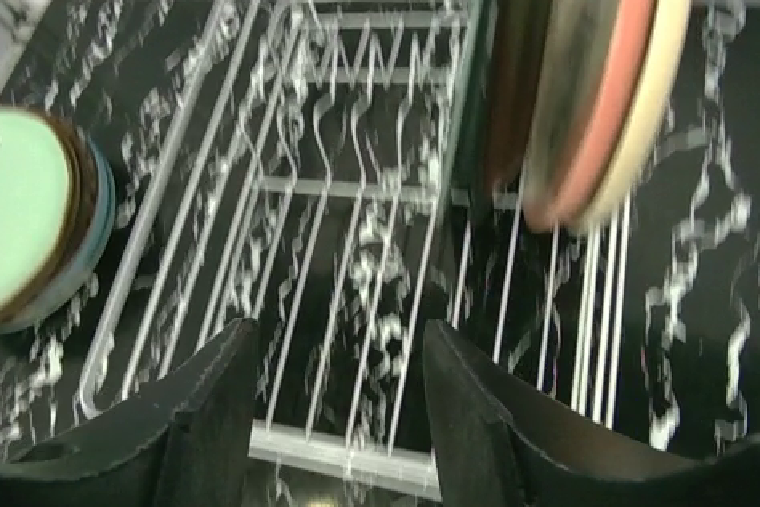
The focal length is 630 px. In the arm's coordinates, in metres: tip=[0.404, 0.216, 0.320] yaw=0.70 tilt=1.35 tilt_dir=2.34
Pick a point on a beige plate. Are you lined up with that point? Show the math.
Beige plate: pixel (581, 55)
Going straight down, the gripper lands at: (485, 482)
Error right in the picture: about 0.091 m
Error up in the picture: about 0.199 m
Picture right, in the arm's axes = (cos(yaw), sin(yaw)) = (cos(0.70), sin(0.70)) = (0.765, 0.644)
Picture up, in the arm's axes = (-sin(yaw), cos(yaw)) = (-0.644, 0.765)
Move = error right * picture right + error up * picture up = 0.091 * (0.765, 0.644) + 0.199 * (-0.644, 0.765) = (-0.059, 0.211) m
Target = tip + move = (0.404, 0.216) + (-0.059, 0.211) = (0.345, 0.427) m
Length of the move = sqrt((-0.059)^2 + 0.211^2) = 0.219 m
Lined up (within 0.02 m)? 0.219 >= 0.02, so no
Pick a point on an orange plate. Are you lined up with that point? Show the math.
Orange plate: pixel (634, 23)
Going straight down, the gripper lands at: (485, 482)
Error right in the picture: about 0.109 m
Error up in the picture: about 0.173 m
Picture right, in the arm's axes = (cos(yaw), sin(yaw)) = (cos(0.70), sin(0.70)) = (0.765, 0.644)
Picture up, in the arm's axes = (-sin(yaw), cos(yaw)) = (-0.644, 0.765)
Move = error right * picture right + error up * picture up = 0.109 * (0.765, 0.644) + 0.173 * (-0.644, 0.765) = (-0.028, 0.203) m
Target = tip + move = (0.404, 0.216) + (-0.028, 0.203) = (0.376, 0.419) m
Length of the move = sqrt((-0.028)^2 + 0.203^2) = 0.205 m
Lined up (within 0.02 m)? 0.205 >= 0.02, so no
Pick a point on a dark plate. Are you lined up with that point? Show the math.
Dark plate: pixel (520, 23)
Going straight down, the gripper lands at: (485, 482)
Error right in the picture: about 0.059 m
Error up in the picture: about 0.184 m
Picture right, in the arm's axes = (cos(yaw), sin(yaw)) = (cos(0.70), sin(0.70)) = (0.765, 0.644)
Picture up, in the arm's axes = (-sin(yaw), cos(yaw)) = (-0.644, 0.765)
Move = error right * picture right + error up * picture up = 0.059 * (0.765, 0.644) + 0.184 * (-0.644, 0.765) = (-0.073, 0.179) m
Target = tip + move = (0.404, 0.216) + (-0.073, 0.179) = (0.331, 0.395) m
Length of the move = sqrt((-0.073)^2 + 0.179^2) = 0.193 m
Lined up (within 0.02 m)? 0.193 >= 0.02, so no
